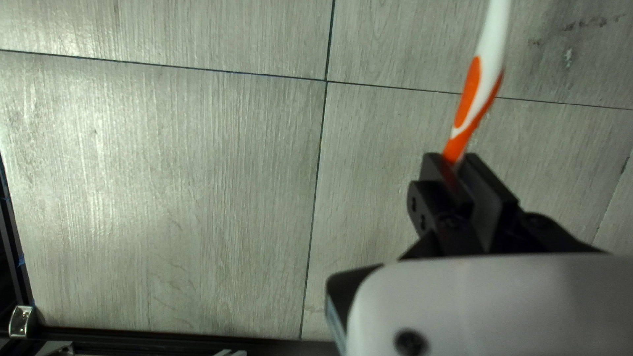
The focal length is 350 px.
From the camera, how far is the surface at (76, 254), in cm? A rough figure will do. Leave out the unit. 38
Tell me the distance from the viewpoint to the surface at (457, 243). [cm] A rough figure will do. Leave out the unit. 11
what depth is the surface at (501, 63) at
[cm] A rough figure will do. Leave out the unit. 11
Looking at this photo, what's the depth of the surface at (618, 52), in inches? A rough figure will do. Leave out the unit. 13
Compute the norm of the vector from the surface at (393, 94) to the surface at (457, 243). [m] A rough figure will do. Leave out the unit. 0.24
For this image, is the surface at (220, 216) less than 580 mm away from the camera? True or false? true
